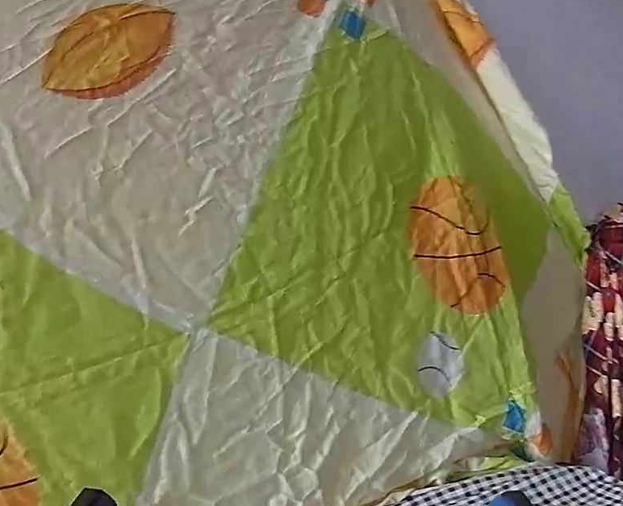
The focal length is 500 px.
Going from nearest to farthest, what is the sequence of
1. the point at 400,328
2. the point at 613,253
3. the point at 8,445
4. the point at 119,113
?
the point at 8,445 < the point at 119,113 < the point at 400,328 < the point at 613,253

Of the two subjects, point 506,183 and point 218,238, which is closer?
point 218,238

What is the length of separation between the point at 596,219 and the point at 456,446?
460mm

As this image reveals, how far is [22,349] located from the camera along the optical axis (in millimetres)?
359

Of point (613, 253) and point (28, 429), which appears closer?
point (28, 429)

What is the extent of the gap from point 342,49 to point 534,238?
359 mm

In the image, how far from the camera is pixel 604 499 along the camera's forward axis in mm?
372

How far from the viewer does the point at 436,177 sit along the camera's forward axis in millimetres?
569

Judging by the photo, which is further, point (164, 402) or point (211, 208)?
point (211, 208)

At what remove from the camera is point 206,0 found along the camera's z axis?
513 mm

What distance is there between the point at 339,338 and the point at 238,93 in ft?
0.89

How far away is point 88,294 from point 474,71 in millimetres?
580

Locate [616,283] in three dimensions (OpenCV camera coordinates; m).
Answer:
(0.452, 0.024, 0.638)

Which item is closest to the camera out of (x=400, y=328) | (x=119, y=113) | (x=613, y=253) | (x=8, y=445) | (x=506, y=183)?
(x=8, y=445)

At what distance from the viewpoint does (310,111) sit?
524 mm

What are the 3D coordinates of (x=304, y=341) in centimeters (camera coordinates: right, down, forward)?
(-0.6, 8.3, 46.1)

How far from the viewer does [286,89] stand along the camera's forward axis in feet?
1.71

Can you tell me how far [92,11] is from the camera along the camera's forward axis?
455mm

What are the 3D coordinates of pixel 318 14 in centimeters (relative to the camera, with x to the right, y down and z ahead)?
(1.0, -29.9, 56.8)

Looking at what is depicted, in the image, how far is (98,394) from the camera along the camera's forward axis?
377 millimetres

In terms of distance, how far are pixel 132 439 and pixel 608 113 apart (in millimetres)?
887

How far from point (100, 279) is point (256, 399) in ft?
0.58

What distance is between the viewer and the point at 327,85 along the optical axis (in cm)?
54.1
